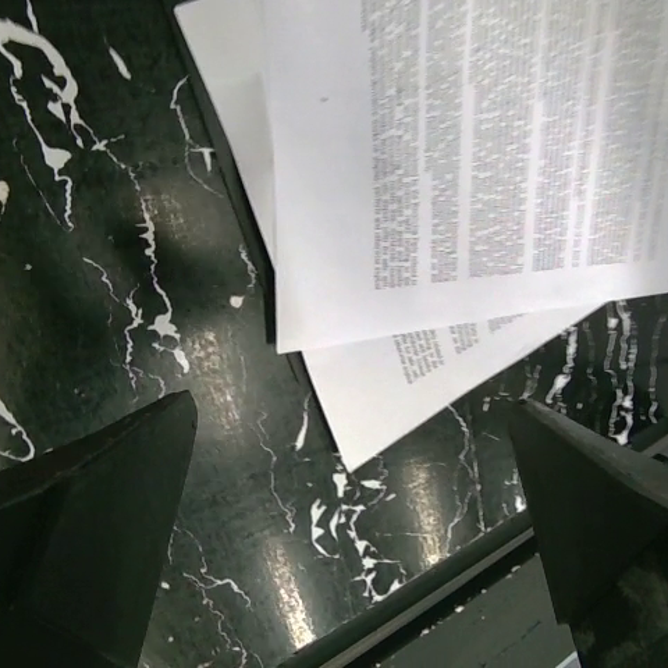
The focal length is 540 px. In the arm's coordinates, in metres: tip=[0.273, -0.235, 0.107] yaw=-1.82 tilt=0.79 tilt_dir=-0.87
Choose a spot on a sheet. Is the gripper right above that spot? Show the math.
Sheet: at (489, 159)
Spot straight below the gripper: (239, 332)
Error right in the image ≈ 0.131 m
Error up in the image ≈ 0.077 m
Image right, in the arm's axes = (cos(yaw), sin(yaw)) = (cos(-1.82), sin(-1.82)) = (-0.247, -0.969)
Image up, in the arm's axes = (-sin(yaw), cos(yaw)) = (0.969, -0.247)
Move = error right × image right + error up × image up = 0.131 × (-0.247, -0.969) + 0.077 × (0.969, -0.247) = (0.042, -0.146) m
Target = tip + move = (0.273, -0.235) + (0.042, -0.146) = (0.315, -0.381) m
Length of the move = √(0.042² + (-0.146)²) = 0.152 m
Lined up (within 0.02 m)? 0.152 ≥ 0.02, so no
